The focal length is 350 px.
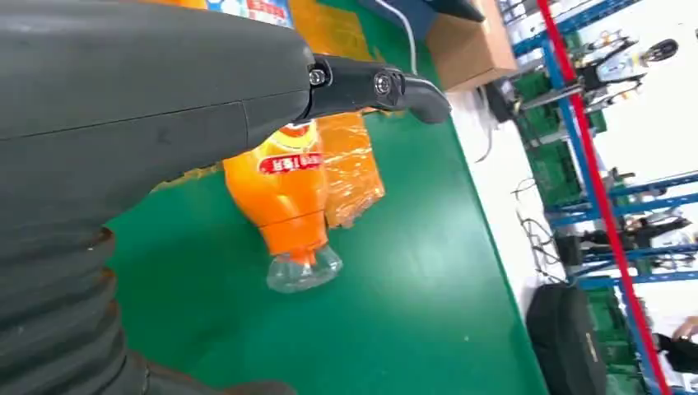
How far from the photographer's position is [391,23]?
73.4 centimetres

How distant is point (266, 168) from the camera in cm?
30.1

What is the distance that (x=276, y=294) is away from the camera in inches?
13.11

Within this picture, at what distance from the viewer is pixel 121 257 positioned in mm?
243

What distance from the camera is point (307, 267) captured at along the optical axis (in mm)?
315

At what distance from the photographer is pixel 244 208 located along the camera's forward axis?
0.311 m

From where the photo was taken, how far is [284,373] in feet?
1.028

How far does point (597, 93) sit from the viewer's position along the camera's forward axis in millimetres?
3130
